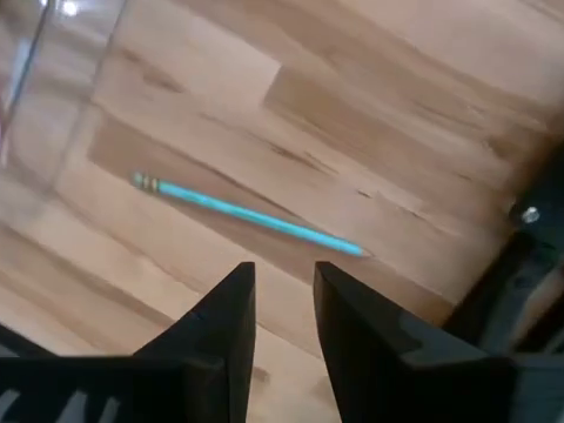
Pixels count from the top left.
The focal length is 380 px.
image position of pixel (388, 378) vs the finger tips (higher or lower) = lower
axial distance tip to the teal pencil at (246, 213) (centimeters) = 18.1
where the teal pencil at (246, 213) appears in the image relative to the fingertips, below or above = above
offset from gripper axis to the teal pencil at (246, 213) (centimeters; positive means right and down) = (-1.6, 4.8)
